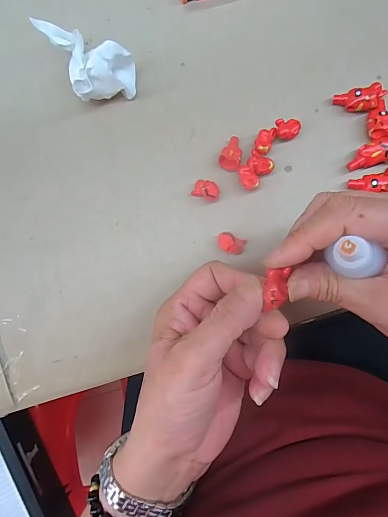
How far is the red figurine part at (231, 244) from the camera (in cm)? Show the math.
Edge pixels: (217, 237), (244, 250)
Real span: about 2.2 cm
Span in pixels = sqrt((244 - 217)^2 + (250 - 237)^2) = 30 px
Focal length: about 330 px
Depth = focal length * real span / span in pixels = 330 * 2.2 / 30 = 24.2 cm
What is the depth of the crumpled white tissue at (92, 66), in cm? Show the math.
Edge pixels: (29, 19), (135, 96)
Real span: about 10.1 cm
Span in pixels = sqrt((135 - 29)^2 + (96 - 19)^2) = 131 px
Depth = focal length * real span / span in pixels = 330 * 10.1 / 131 = 25.4 cm
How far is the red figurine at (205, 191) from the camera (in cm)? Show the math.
Edge pixels: (193, 186), (219, 194)
Real span: about 2.1 cm
Span in pixels = sqrt((219 - 193)^2 + (194 - 186)^2) = 27 px
Depth = focal length * real span / span in pixels = 330 * 2.1 / 27 = 25.7 cm
